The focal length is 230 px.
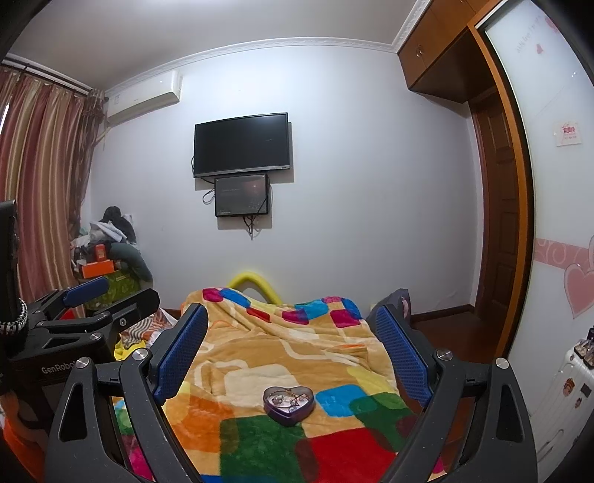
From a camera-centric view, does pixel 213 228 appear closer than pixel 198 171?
No

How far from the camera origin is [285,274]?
169.0 cm

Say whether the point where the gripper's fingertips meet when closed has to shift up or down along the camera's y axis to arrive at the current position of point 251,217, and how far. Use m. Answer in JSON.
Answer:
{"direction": "up", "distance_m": 0.243}

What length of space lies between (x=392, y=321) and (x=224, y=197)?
1.590 m

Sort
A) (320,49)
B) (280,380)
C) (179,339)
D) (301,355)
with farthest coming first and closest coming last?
(320,49) > (301,355) > (280,380) > (179,339)

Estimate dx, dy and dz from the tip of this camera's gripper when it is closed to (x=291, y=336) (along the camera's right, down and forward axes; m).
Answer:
(0.007, 0.295, 0.668)

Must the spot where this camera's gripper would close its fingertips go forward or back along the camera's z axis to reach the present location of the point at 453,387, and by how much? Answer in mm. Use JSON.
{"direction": "back", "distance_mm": 75}

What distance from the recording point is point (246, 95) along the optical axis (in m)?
1.512

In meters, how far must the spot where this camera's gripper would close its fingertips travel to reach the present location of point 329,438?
0.330

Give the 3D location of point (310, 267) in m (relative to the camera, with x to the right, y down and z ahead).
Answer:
(0.155, 0.155, 1.676)

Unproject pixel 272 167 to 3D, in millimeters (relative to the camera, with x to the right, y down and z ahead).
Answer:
(-120, -542, 1518)

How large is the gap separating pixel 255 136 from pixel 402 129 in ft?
3.769

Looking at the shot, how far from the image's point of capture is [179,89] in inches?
58.71

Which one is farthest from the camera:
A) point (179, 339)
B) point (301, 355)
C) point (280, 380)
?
point (301, 355)

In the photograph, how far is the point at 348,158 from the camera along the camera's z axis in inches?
61.30

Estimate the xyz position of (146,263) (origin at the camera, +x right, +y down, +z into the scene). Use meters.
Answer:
(-1.250, 0.156, 1.724)

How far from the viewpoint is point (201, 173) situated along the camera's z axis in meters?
1.536

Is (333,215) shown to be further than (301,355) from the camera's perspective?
Yes

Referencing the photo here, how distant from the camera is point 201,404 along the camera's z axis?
354 mm

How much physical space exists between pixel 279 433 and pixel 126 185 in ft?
7.083

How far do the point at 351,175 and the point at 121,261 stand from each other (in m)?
1.903

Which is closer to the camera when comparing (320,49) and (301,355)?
(301,355)

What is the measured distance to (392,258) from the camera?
1.647m

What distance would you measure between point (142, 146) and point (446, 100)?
2.801m

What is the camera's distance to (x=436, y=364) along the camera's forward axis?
0.079 meters

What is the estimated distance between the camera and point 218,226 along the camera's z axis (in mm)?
1661

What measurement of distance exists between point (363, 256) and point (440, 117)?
1.457 meters
